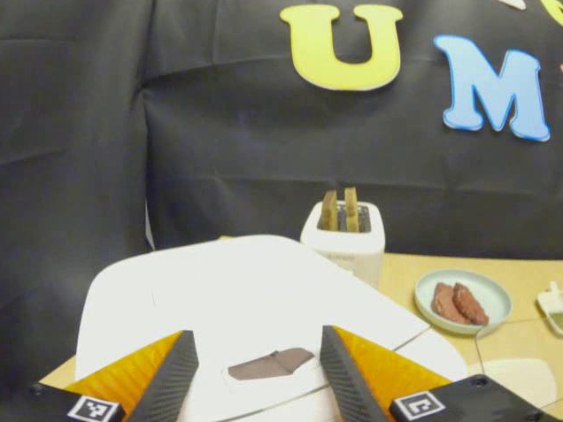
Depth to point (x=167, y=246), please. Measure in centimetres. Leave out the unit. 100.4
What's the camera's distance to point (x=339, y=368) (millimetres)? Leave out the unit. 111
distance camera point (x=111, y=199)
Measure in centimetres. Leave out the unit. 81.1
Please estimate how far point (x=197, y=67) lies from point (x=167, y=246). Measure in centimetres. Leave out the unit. 74.4
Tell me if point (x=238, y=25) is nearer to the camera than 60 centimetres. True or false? false
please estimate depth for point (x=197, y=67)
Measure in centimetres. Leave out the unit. 78.6
